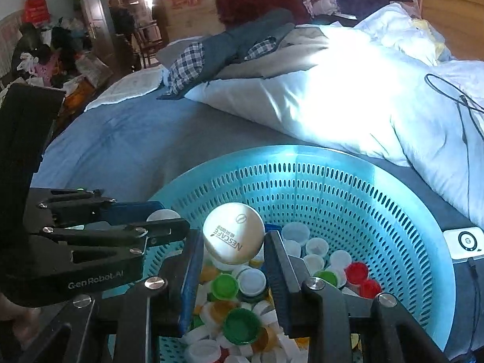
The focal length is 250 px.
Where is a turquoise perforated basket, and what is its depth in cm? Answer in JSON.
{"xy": [350, 203], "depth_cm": 30.2}
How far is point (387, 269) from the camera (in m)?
0.25
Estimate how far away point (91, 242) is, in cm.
11.9
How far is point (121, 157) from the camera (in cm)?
60.5
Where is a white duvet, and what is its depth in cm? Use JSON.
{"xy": [365, 99], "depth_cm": 48.3}
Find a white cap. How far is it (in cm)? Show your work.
Location: (233, 228)
Opposite edges: (203, 233), (264, 233)
Size in pixels = 264 − 203 = 61 px
True size ≈ 3.1 cm
Depth = focal length × true size / size in pixels = 250 × 3.1 / 61 = 12.7 cm
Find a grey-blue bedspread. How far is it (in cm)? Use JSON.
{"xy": [127, 149], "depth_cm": 63.3}
